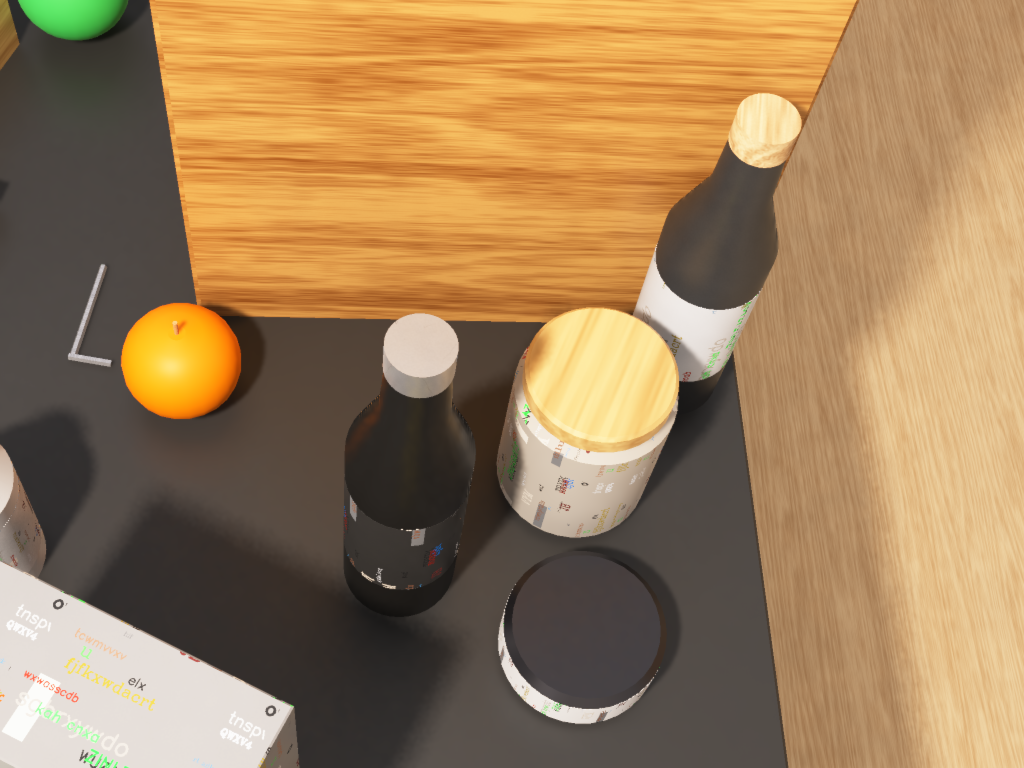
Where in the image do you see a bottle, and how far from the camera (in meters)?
[719, 248], 0.697 meters

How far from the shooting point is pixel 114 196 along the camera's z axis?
2.833 feet

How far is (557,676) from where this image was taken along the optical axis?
708mm

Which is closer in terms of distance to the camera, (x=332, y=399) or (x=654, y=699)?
(x=654, y=699)

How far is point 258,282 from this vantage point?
2.629 feet

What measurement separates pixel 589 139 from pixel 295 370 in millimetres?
230

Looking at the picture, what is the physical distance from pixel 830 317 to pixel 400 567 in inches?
43.05

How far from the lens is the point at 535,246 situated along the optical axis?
0.782 meters

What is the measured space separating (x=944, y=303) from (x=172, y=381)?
1194 millimetres

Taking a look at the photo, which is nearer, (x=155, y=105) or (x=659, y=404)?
(x=659, y=404)

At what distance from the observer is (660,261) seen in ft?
2.403

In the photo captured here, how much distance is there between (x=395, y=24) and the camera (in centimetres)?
62.8

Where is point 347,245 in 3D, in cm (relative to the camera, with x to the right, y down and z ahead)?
(-9.0, -7.6, 77.4)

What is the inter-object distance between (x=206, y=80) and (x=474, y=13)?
0.131 m

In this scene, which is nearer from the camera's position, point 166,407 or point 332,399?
point 166,407

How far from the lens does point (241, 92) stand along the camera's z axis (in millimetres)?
662

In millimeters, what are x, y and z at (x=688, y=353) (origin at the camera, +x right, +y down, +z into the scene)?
(96, -17, 769)

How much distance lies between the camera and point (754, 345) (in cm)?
164.8

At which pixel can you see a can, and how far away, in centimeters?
(581, 637), 71.9 centimeters
